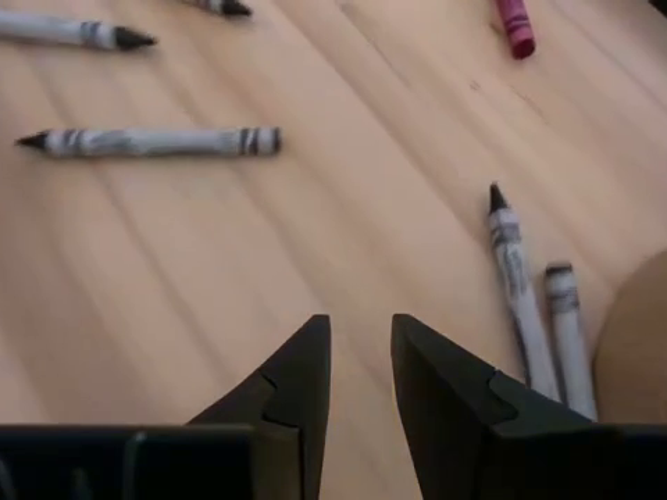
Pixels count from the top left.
Gripper-frame vertical error to the silvery grey crayon near <17, 21>?
Answer:
0.079 m up
You're trying to reach the silvery grey crayon near <17, 21>. Move left or right?
Answer:
left
Approach-axis distance from fingertips to the silvery grey crayon near <17, 21>, please.
Answer:
approximately 0.094 m
